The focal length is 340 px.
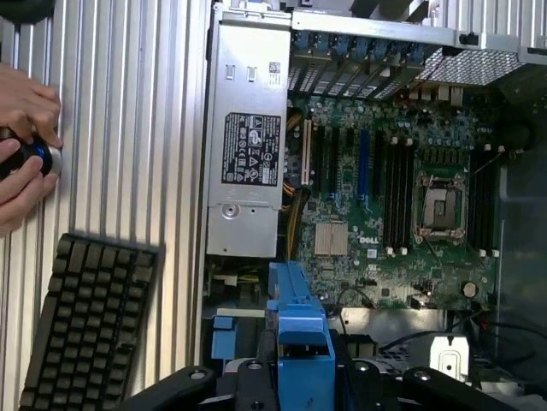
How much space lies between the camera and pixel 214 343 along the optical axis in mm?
309

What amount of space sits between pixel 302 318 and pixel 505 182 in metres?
0.49

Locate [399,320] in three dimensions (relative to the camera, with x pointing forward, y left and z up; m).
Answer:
(0.472, -0.179, -0.156)

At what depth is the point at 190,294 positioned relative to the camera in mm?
460

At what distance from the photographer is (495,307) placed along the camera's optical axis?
479 millimetres

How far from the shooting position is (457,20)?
0.50 meters

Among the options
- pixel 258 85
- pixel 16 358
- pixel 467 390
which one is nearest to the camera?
pixel 467 390

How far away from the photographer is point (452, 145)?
0.47 meters

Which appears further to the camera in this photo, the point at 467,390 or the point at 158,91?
the point at 158,91

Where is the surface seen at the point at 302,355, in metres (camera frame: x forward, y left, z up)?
(0.106, -0.009, -0.046)

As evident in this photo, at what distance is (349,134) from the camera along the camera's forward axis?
45.9cm

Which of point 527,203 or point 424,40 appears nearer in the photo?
point 424,40

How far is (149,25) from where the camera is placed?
1.510 ft

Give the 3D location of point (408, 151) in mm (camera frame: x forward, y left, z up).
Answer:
(468, -190, 81)

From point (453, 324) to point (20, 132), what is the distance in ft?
2.03

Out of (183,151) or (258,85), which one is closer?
(258,85)

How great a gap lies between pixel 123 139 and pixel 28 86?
12.8 centimetres

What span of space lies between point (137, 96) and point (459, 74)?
41.3cm

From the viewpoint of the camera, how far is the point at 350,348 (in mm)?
385

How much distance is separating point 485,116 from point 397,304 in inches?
11.71

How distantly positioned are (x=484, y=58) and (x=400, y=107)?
13.1cm

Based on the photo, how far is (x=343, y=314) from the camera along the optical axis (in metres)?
0.47

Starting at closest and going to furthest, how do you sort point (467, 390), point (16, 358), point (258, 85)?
point (467, 390) → point (258, 85) → point (16, 358)
